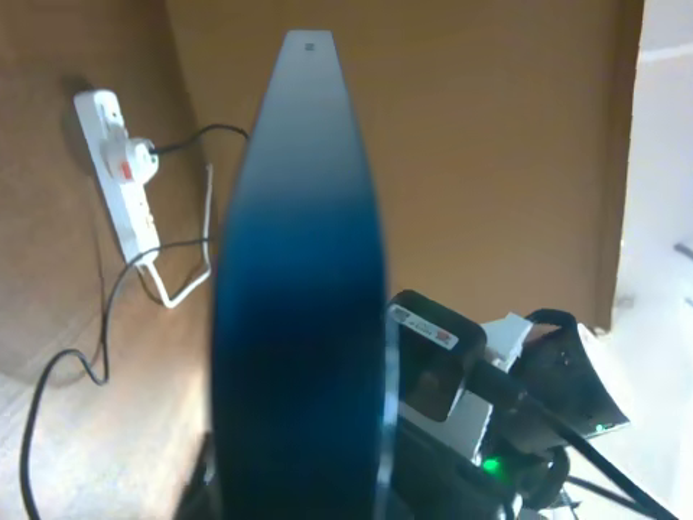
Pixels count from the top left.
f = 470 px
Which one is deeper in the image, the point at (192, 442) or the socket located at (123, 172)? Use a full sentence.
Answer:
Depth comparison of the socket located at (123, 172) and the point at (192, 442): the farther is the point at (192, 442).
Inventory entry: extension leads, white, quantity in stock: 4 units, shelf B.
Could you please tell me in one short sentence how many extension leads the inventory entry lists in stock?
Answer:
The inventory entry lists 4 units in stock.
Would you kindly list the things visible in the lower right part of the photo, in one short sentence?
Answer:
There is a black device with a white label, a black rounded object, some black cables and a glowing green light.
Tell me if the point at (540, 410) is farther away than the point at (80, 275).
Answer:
No
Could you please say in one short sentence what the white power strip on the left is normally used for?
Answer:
It is normally used to supply electricity to several plugged-in devices from one outlet.
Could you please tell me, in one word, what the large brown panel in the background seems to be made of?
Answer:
Cardboard
